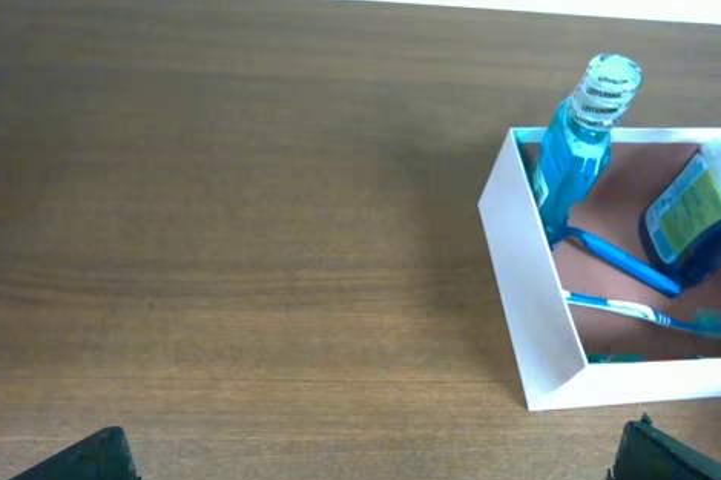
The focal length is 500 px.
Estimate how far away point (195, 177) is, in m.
0.442
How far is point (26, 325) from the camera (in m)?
0.359
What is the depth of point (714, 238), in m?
0.372
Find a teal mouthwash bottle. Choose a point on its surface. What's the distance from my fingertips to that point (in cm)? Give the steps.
Where the fingertips would meet: pixel (373, 452), depth ≈ 9.5 cm
Teal mouthwash bottle: pixel (572, 161), depth ≈ 31.4 cm
Ahead = object depth − fingertip depth = 31.4 − 9.5 = 21.9 cm
Right of the fingertips ≈ 12.4 cm
Down from the fingertips ≈ -10.6 cm
Straight-line distance = √(ahead² + right² + down²) = √(21.9² + 12.4² + (-10.6)²) = 27.3 cm
